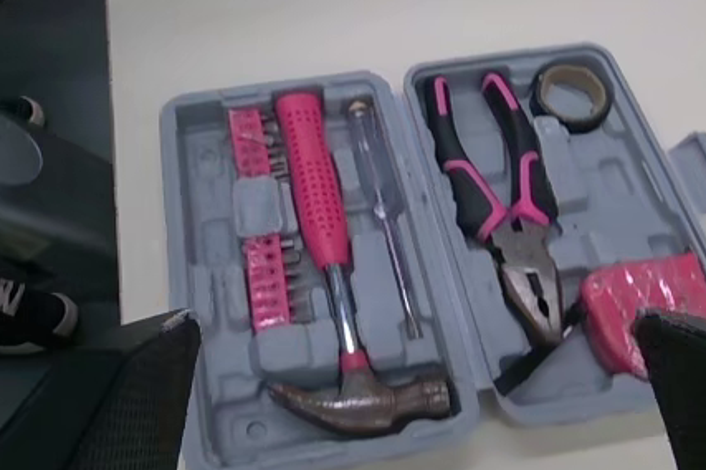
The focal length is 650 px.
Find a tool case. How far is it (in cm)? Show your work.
Pixel: (632, 201)
Edges: (170, 295), (700, 227)
Apparent size = √((700 − 170)² + (295 − 227)²) = 534 px
True size ≈ 24.9 cm
Depth = focal length × true size / apparent size = 650 × 24.9 / 534 = 30.3 cm
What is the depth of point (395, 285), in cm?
29.2
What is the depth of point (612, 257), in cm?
30.5
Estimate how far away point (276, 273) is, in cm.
29.1
